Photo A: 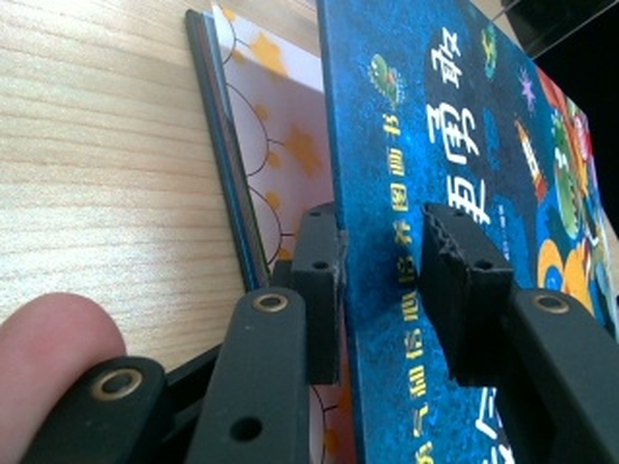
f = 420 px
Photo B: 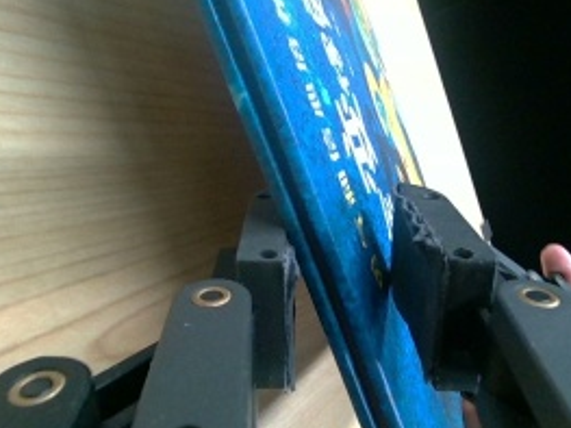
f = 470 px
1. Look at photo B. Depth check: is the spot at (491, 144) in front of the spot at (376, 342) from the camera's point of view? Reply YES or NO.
NO
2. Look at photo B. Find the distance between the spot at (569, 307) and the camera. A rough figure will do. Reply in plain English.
7 cm.
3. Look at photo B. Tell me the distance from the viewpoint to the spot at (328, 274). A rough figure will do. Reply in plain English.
Depth: 9 cm.
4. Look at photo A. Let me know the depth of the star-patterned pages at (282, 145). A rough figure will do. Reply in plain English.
About 16 cm from the camera.
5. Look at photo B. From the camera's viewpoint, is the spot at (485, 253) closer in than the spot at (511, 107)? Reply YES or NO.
YES
